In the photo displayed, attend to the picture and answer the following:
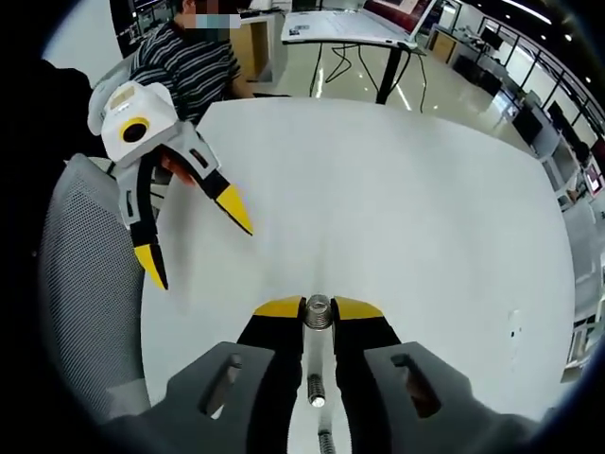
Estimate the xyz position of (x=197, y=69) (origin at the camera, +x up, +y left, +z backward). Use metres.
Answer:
(0.459, 0.348, -0.417)

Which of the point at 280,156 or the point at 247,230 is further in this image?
the point at 280,156

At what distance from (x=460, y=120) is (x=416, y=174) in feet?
6.874

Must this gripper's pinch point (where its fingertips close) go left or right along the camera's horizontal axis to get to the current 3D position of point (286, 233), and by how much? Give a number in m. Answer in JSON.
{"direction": "left", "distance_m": 0.031}

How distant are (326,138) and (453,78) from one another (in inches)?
159.01

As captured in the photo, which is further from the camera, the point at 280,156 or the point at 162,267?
the point at 280,156

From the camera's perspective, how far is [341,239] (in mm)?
237

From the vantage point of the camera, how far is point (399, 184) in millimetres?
277

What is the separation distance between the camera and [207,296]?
0.196 metres

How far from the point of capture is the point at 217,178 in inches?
6.60

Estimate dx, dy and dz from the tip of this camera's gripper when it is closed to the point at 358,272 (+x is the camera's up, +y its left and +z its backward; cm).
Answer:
(-0.1, -5.2, -9.4)

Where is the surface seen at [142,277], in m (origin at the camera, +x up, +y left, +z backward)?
(-0.085, 0.241, -0.204)

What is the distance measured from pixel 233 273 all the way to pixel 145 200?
4.97 inches

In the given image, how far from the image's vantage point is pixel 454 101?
1.702 m

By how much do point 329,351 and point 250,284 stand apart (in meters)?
0.113

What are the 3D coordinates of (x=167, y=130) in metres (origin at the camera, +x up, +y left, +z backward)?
(0.078, 0.125, -0.132)

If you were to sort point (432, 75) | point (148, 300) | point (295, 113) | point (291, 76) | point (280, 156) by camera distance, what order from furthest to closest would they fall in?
point (432, 75) > point (291, 76) > point (295, 113) > point (280, 156) > point (148, 300)

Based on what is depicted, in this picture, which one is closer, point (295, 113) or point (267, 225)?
point (267, 225)

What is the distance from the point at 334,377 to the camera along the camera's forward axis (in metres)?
0.162

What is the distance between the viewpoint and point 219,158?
28.9 centimetres

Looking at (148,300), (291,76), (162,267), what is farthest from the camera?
(291,76)

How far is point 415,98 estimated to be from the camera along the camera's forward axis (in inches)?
61.38

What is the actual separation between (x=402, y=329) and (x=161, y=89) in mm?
338

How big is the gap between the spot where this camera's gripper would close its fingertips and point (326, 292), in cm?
8.5

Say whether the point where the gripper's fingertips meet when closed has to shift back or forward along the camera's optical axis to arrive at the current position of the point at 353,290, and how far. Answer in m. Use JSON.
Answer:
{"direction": "forward", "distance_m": 0.084}

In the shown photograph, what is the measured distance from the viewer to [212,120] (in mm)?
334

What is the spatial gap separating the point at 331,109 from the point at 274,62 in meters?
1.890
